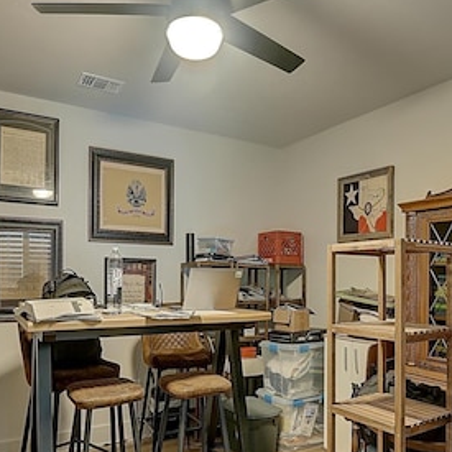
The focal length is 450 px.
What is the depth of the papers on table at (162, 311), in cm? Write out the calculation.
Edge pixels: (121, 308), (192, 317)
Actual span ≈ 31.5 cm
Span in pixels = √((192 − 121)² + (317 − 308)²) = 72 px
Distance = focal length × actual span / span in pixels = 450 × 31.5 / 72 = 196.9 cm
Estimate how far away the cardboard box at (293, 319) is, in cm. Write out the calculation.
Edge pixels: (271, 319), (309, 319)
Actual span ≈ 31.6 cm
Span in pixels = 309 − 271 = 38 px
Distance = focal length × actual span / span in pixels = 450 × 31.6 / 38 = 374.2 cm
